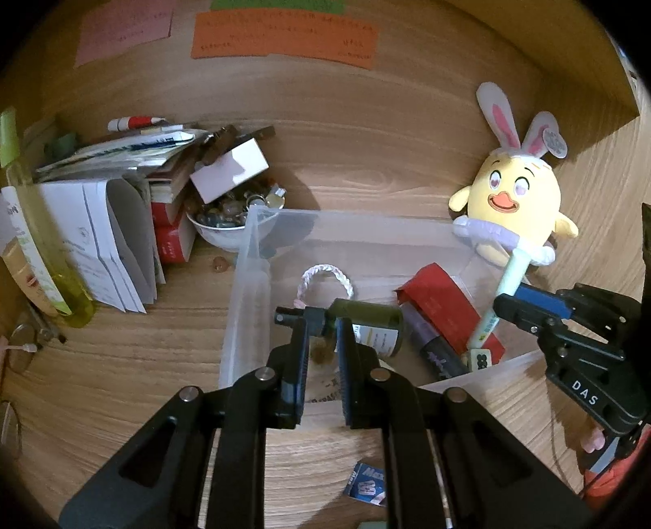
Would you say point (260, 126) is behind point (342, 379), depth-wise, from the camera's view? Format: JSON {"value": true}
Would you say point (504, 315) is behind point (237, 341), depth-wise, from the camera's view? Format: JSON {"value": true}
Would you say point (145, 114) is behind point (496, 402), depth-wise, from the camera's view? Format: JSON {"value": true}
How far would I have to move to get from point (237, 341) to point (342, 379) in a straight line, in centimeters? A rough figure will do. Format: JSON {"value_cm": 6}
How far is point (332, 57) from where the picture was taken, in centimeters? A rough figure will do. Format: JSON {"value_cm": 21}
